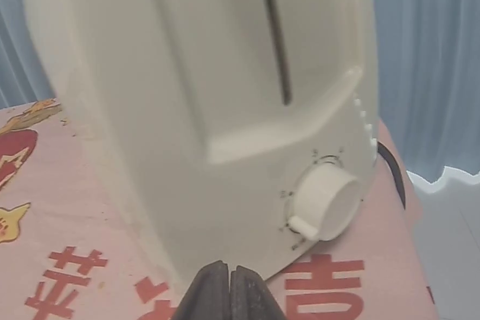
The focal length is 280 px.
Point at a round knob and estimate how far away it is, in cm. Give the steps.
Location: (320, 202)
Endpoints: (306, 239), (342, 168)
Apparent span = sqrt((342 - 306)^2 + (239 - 168)^2) = 80 px
Actual span ≈ 3.0 cm
Distance = focal length * actual span / apparent span = 280 * 3.0 / 80 = 10.5 cm
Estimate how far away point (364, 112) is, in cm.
11.8
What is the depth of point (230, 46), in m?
0.076
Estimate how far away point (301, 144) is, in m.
0.096
